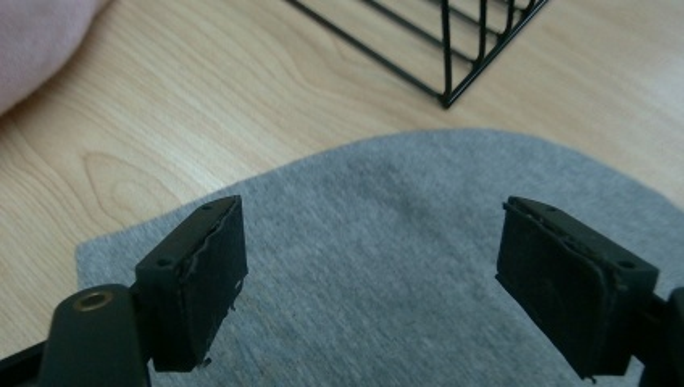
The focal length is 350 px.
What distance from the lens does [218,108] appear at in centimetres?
16.2

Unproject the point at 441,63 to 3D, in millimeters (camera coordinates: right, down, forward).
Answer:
(54, -71, 188)

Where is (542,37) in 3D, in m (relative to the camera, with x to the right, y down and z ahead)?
(0.120, -0.093, 0.206)

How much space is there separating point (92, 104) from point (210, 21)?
73mm

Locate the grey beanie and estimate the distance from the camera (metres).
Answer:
(387, 242), 0.137 metres

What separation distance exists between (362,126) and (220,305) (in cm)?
11.0

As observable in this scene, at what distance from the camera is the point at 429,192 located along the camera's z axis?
144mm

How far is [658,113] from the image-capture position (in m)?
0.188

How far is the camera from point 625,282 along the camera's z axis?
2.35 inches

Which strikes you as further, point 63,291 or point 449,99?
point 449,99

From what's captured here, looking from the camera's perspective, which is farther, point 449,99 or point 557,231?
point 449,99

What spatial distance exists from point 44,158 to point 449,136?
0.563ft

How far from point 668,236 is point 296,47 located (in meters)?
0.192

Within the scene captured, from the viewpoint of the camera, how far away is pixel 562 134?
175mm

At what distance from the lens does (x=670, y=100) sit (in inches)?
7.59

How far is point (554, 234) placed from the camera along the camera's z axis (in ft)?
0.247

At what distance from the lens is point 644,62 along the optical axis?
205 millimetres
